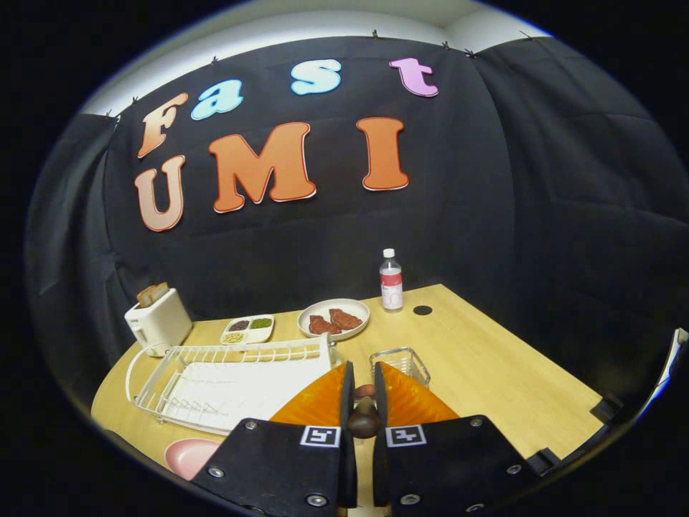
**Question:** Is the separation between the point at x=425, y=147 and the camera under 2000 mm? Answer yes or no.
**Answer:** Yes

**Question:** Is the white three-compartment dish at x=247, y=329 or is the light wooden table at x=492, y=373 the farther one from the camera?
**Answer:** The white three-compartment dish

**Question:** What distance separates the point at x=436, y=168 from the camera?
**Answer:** 706 mm

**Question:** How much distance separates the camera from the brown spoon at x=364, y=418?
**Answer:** 77 mm

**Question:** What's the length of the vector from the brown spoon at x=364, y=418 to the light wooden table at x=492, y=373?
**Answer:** 373 mm

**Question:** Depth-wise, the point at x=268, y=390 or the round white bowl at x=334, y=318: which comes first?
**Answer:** The point at x=268, y=390

